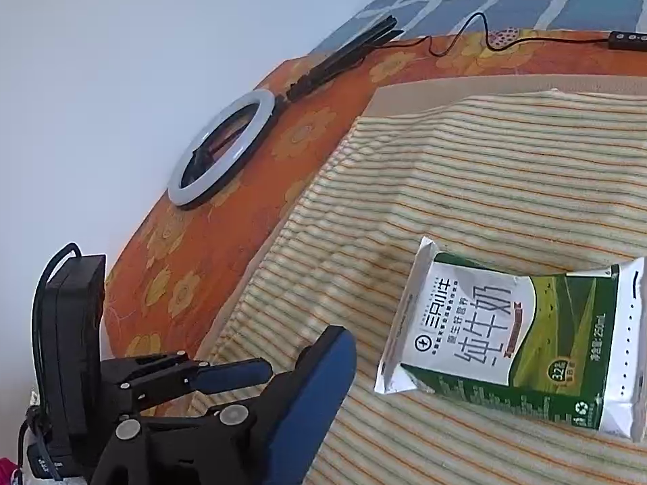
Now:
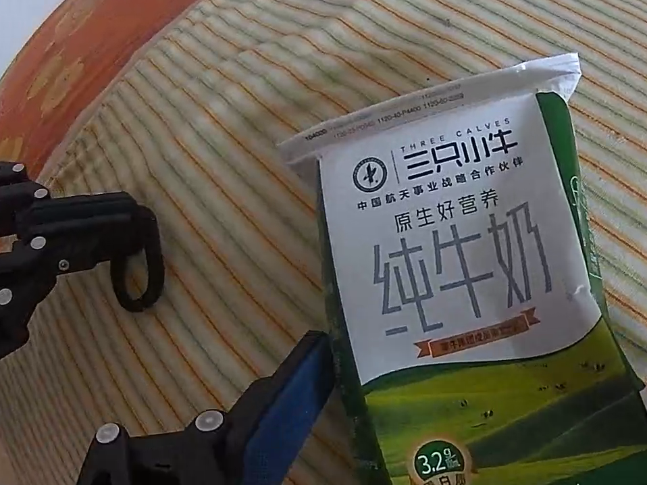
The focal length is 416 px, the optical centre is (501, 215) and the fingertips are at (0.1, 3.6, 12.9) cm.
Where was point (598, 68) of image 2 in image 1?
[536, 203]
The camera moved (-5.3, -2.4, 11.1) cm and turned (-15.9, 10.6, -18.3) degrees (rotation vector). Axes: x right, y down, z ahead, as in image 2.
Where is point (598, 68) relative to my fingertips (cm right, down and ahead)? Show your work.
Match in image 1: (536, 203)
Lens distortion: small
With the camera's turn undone = (536, 203) rotated by (15.9, -10.6, 18.3) degrees = (481, 85)
Parallax in x = 481 − 598 = -117 px
Pixels from centre = 481 − 501 = -20 px
Depth = (focal length × move right − pixels from centre × move ahead) ÷ parallax = (416 × (-5.3) − (-20) × 11.1) ÷ (-117) = (-2204.8 − (-222)) ÷ (-117) = -1982.8 ÷ (-117) = 16.9 cm
Right of the camera ≈ 4.2 cm
Down from the camera ≈ -6.4 cm
Offset = (right, down, depth) − fingertips = (4.2, -6.4, 16.9) − (0.1, 3.6, 12.9) = (4.1, -10.0, 4.0) cm
Between the fingers? no
